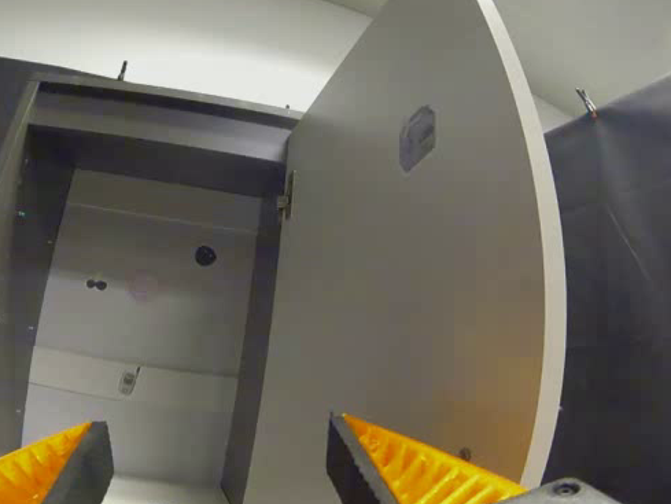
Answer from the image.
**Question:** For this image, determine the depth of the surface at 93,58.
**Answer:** 106 cm.

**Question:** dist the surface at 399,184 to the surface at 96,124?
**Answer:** 40 cm.

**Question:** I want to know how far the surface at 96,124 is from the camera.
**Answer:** 46 cm.

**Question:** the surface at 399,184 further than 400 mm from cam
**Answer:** No.

